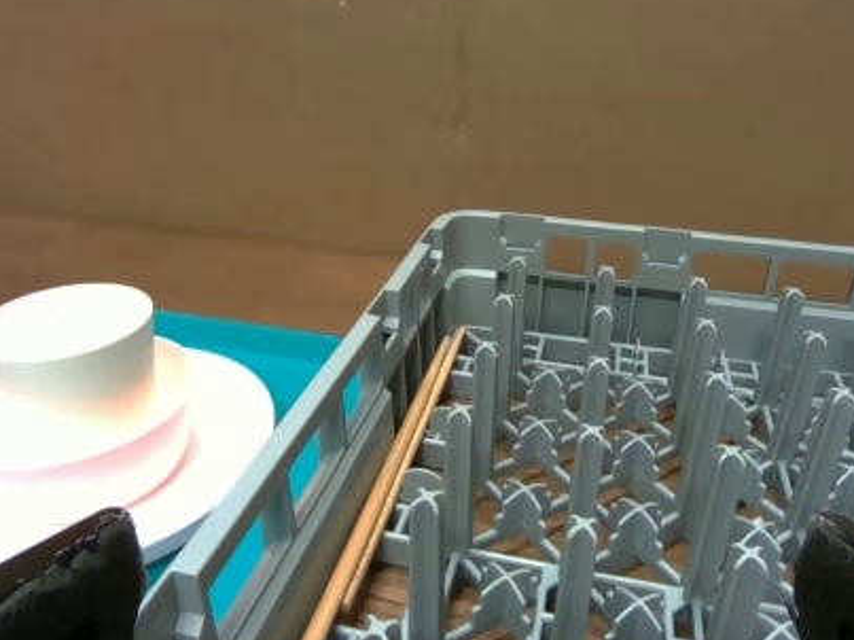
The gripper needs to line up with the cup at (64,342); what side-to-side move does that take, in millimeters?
184 millimeters left
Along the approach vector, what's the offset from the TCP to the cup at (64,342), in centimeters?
20.0 centimeters
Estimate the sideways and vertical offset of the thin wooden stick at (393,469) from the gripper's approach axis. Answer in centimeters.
3.6 centimeters left and 14.1 centimeters down
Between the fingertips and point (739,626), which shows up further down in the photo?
point (739,626)
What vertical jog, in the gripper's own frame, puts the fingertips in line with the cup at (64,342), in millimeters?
77 millimeters down
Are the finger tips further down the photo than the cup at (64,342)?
yes
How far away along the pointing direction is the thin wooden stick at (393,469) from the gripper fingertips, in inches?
7.6 inches
